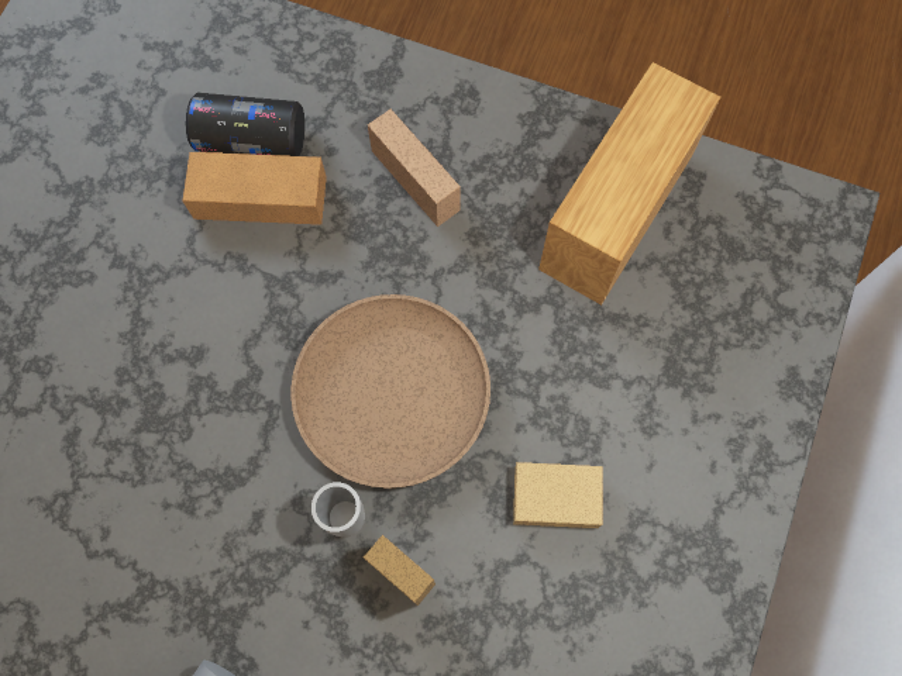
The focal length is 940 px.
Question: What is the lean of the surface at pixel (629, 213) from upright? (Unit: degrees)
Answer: 90

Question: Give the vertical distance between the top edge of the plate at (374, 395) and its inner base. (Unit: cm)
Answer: 2.6

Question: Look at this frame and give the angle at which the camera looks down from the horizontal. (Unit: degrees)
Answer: 72

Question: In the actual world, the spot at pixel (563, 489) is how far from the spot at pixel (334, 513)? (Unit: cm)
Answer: 23.6

